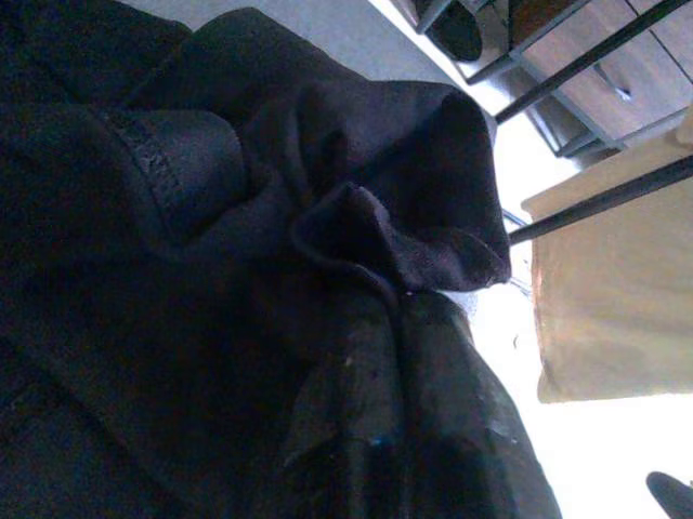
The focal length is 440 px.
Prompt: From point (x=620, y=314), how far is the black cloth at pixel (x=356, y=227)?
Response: around 0.734 m

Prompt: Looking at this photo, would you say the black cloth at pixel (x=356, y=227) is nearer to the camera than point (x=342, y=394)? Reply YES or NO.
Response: NO

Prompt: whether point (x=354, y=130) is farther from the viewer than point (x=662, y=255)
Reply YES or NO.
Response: NO

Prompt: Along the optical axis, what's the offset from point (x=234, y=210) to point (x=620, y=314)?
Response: around 0.584 m

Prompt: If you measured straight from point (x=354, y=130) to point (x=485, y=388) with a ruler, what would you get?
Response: around 0.060 m

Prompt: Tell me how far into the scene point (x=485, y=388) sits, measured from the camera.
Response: around 0.062 m

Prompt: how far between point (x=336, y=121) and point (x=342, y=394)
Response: around 0.060 m

